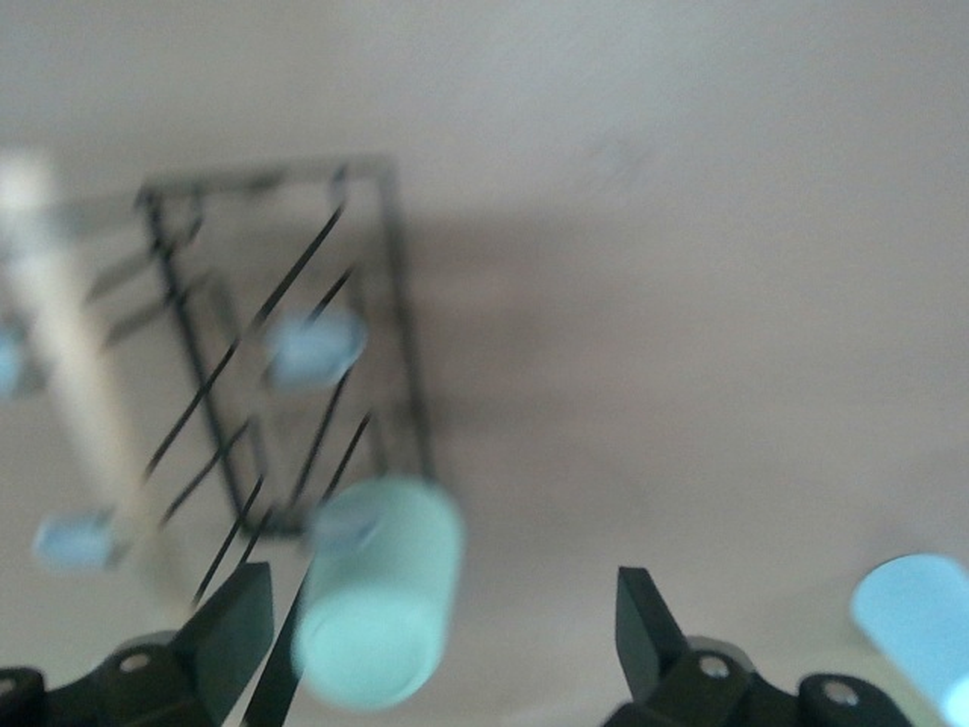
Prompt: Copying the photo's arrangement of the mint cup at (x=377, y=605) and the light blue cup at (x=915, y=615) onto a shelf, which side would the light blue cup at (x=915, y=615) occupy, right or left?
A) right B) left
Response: A

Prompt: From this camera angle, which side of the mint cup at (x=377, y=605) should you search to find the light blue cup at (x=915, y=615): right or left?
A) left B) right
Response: B

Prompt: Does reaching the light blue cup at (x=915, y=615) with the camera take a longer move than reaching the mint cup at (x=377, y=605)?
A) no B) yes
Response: B

